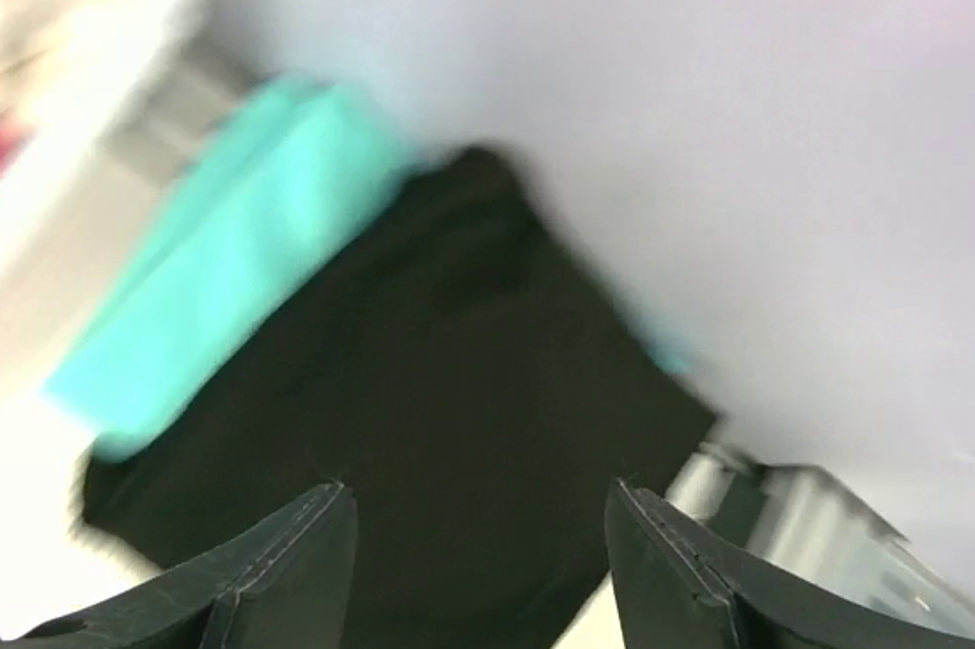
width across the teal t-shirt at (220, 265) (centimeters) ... 6
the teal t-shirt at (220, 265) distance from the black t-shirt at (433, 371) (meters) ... 0.10
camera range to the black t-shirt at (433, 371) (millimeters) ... 307
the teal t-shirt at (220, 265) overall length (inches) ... 7
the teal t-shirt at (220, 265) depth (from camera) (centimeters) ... 29
